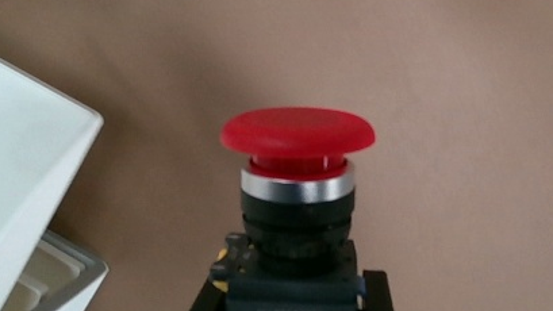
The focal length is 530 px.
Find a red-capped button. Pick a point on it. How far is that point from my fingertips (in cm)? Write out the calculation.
Where the fingertips would meet: pixel (301, 302), depth: about 16.4 cm
Red-capped button: pixel (292, 142), depth: about 12.6 cm
Forward = object depth - fingertip depth = 12.6 - 16.4 = -3.8 cm
Right of the fingertips: about 0.0 cm
Down from the fingertips: about -5.2 cm
Straight-line distance = sqrt(forward^2 + right^2 + down^2) = sqrt((-3.8)^2 + 0.0^2 + (-5.2)^2) = 6.4 cm
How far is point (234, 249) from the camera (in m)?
0.14
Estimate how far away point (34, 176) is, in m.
0.30
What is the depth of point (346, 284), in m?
0.13
